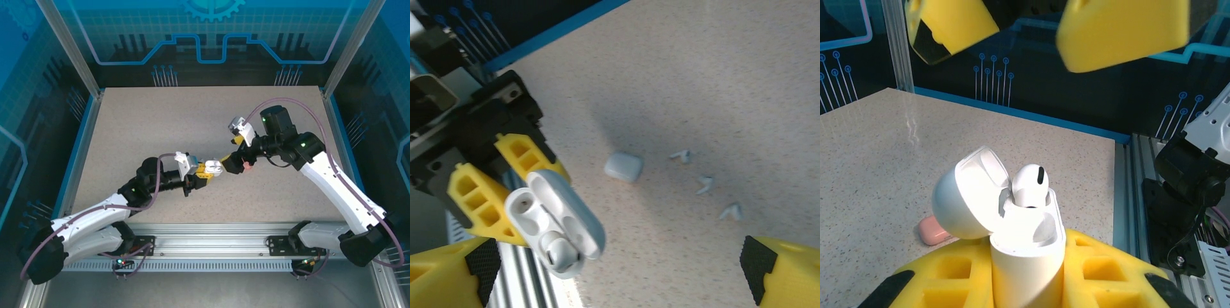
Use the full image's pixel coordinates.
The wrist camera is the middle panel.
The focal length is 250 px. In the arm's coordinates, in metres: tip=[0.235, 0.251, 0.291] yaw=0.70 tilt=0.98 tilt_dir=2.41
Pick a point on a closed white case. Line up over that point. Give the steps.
Closed white case: pixel (623, 165)
Going straight down, the gripper lands at: (664, 282)
Error right in the image ≈ -0.047 m
Error up in the image ≈ 0.169 m
Image right, in the arm's axes = (cos(yaw), sin(yaw)) = (cos(0.70), sin(0.70)) = (0.765, 0.644)
Image up, in the arm's axes = (-sin(yaw), cos(yaw)) = (-0.644, 0.765)
Move = error right * image right + error up * image up = -0.047 * (0.765, 0.644) + 0.169 * (-0.644, 0.765) = (-0.145, 0.099) m
Target = tip + move = (0.235, 0.251) + (-0.145, 0.099) = (0.090, 0.350) m
Length of the move = sqrt((-0.145)^2 + 0.099^2) = 0.176 m
Lined up already (within 0.02 m)? 0.176 >= 0.02, so no
